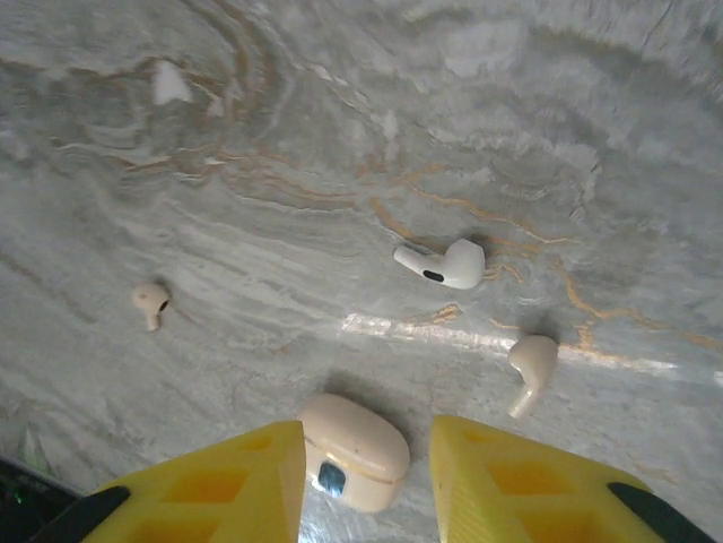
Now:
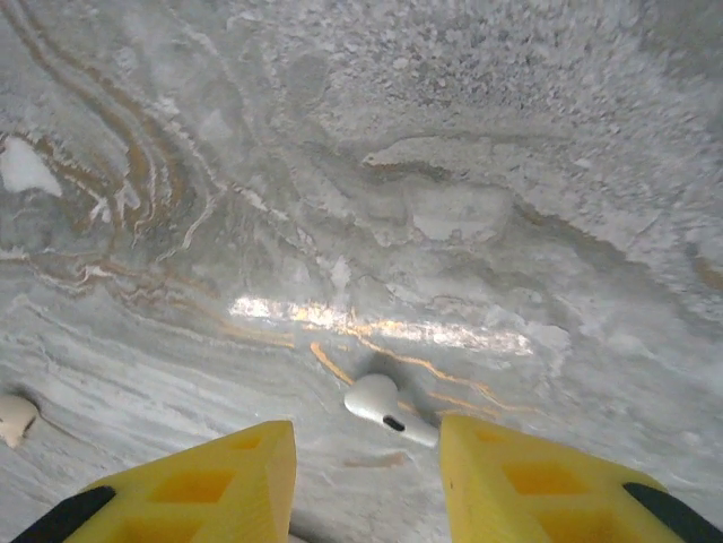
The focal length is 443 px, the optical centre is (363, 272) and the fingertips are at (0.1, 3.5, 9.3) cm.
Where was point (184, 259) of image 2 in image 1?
[273, 137]
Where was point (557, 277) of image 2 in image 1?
[577, 92]
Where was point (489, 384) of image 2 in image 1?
[527, 217]
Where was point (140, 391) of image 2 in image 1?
[241, 269]
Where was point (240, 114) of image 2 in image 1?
[310, 3]
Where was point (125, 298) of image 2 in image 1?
[231, 181]
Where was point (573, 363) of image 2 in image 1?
[605, 182]
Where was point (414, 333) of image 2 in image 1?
[454, 173]
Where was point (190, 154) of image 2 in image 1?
[276, 44]
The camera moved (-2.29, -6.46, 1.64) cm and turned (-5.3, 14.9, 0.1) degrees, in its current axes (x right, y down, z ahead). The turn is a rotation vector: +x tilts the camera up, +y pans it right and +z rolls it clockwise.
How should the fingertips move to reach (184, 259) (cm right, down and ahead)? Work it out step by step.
Match in image 1: (273, 137)
Lens distortion: small
Without the rotation = (273, 137) rotated by (5.3, -14.9, -0.1) degrees = (137, 75)
Shift in y = 75 - 259 = -184 px
Pixels from centre = 75 - 272 = -197 px
Depth = (focal length * move down - pixels from centre * move ahead) / shift = (443 * (-6.46) - (-197) * 1.64) / (-184) = (-2861.78 - (-323.08)) / (-184) = -2538.7 / (-184) = 13.8 cm
Right of the camera = (x - centre x) * depth / focal length = (184 - 363) * 13.8 / 443 = -5.6 cm
Down from the camera = (y - centre y) * depth / focal length = (259 - 272) * 13.8 / 443 = -0.4 cm
From the fingertips = (right, down, depth) - fingertips = (-5.6, -0.4, 13.8) - (0.1, 3.5, 9.3) = (-5.7, -3.9, 4.5) cm
Is that point where the fingertips would close? no
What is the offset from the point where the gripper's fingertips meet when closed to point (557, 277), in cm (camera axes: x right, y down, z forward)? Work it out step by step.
Match in image 1: (577, 92)
Lens distortion: small
Without the rotation = (577, 92) rotated by (5.3, -14.9, -0.1) degrees = (453, 60)
Shift in y = 60 - 277 = -217 px
Pixels from centre = 60 - 272 = -212 px
Depth = (focal length * move down - pixels from centre * move ahead) / shift = (443 * (-6.46) - (-212) * 1.64) / (-217) = (-2861.78 - (-347.68)) / (-217) = -2514.1 / (-217) = 11.6 cm
Right of the camera = (x - centre x) * depth / focal length = (557 - 363) * 11.6 / 443 = 5.1 cm
Down from the camera = (y - centre y) * depth / focal length = (277 - 272) * 11.6 / 443 = 0.1 cm
From the fingertips = (right, down, depth) - fingertips = (5.1, 0.1, 11.6) - (0.1, 3.5, 9.3) = (5.0, -3.4, 2.3) cm
Is that point where the fingertips would close? no
